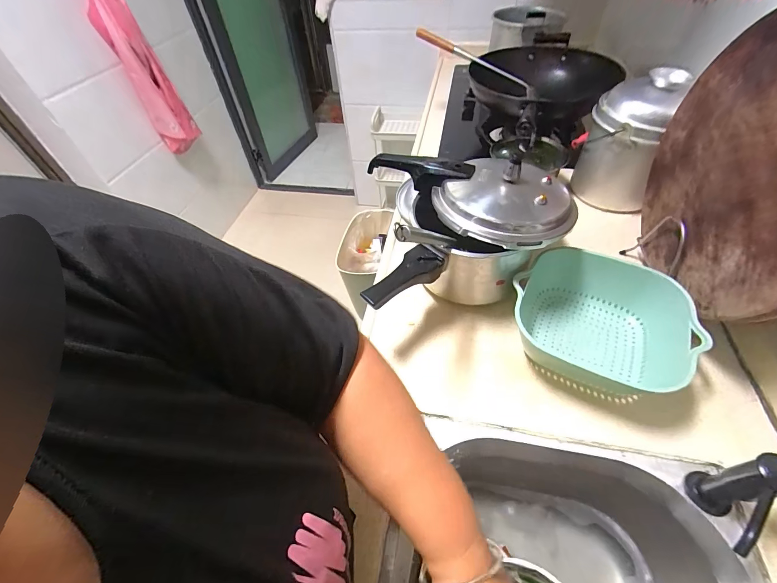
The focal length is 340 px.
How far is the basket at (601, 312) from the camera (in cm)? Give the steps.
Edge pixels: (513, 279), (709, 350)
Actual span ≈ 33.1 cm
Span in the image = √((709 - 513)² + (350 - 279)²) = 208 px
Depth = focal length × actual span / span in the image = 340 × 33.1 / 208 = 54.1 cm
